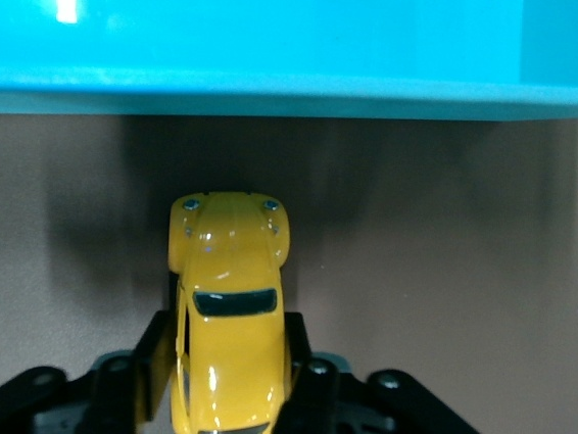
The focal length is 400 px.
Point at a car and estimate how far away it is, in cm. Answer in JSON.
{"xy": [230, 237], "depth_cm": 14.6}
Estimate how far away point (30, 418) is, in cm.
9.7
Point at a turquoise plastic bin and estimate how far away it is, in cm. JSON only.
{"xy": [434, 31], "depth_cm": 18.8}
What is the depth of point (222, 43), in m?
0.167
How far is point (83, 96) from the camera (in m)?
0.103
